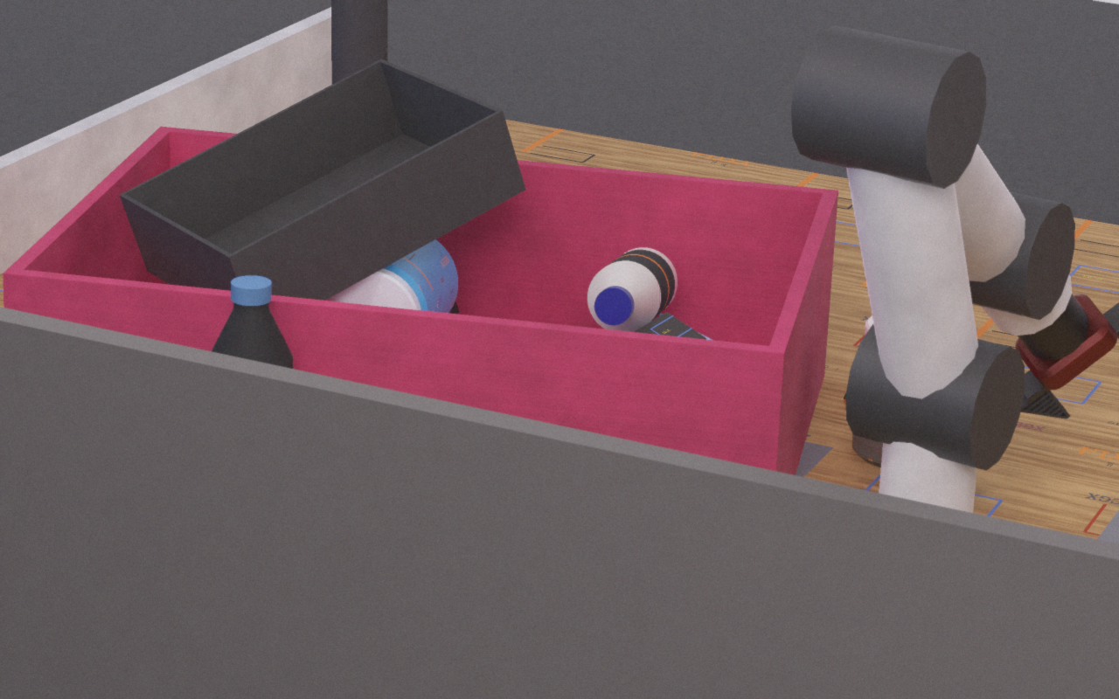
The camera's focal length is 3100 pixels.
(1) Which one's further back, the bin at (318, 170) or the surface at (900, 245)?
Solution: The bin at (318, 170).
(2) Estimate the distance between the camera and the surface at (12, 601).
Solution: 1.97 m.
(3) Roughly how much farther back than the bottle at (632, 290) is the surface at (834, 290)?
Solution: 0.45 m.
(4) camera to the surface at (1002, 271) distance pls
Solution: 2.25 m.
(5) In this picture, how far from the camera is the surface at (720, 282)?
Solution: 2.68 m.
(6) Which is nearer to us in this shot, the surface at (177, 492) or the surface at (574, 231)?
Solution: The surface at (177, 492).
